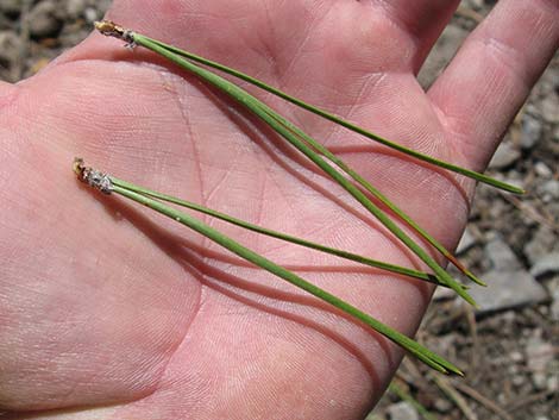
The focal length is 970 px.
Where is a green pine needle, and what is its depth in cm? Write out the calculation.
Pixel: (263, 263)
Edges: (74, 163), (459, 370)
Apparent size = sqrt((459 - 74)^2 + (370 - 163)^2) = 437 px
Real size ≈ 9.5 cm
Distance from the camera = focal length * real size / apparent size = 970 * 9.5 / 437 = 21.1 cm
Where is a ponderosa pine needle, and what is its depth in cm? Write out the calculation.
Pixel: (335, 118)
Edges: (132, 32), (521, 193)
Apparent size = sqrt((521 - 132)^2 + (193 - 32)^2) = 421 px
Real size ≈ 9.7 cm
Distance from the camera = focal length * real size / apparent size = 970 * 9.7 / 421 = 22.3 cm
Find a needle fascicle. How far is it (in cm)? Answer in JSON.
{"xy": [93, 176], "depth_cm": 20.6}
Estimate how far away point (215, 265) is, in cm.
21.8
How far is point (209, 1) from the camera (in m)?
0.224
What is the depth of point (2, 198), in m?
0.196
